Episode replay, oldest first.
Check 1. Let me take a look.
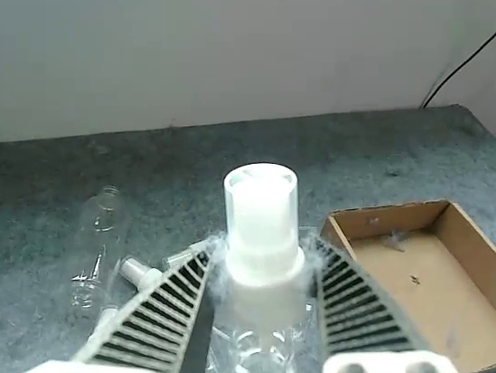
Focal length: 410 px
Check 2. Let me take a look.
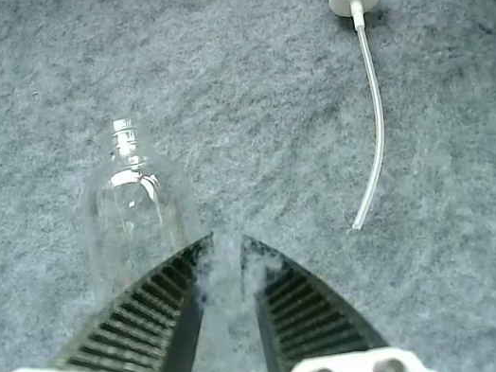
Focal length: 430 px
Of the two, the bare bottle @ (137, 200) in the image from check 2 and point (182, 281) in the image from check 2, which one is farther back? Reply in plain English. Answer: That's the bare bottle @ (137, 200) in the image from check 2.
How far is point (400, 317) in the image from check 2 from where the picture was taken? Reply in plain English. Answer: I'd say 158 millimetres.
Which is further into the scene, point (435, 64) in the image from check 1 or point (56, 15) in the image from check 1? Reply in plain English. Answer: Point (435, 64) in the image from check 1 is further away.
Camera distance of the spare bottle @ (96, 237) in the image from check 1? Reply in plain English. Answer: 356 millimetres from the camera.
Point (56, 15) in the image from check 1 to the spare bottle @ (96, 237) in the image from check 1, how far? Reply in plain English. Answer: Just about 195 millimetres.
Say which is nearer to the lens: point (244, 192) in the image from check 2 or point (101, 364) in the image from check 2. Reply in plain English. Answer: Point (101, 364) in the image from check 2 is nearer.
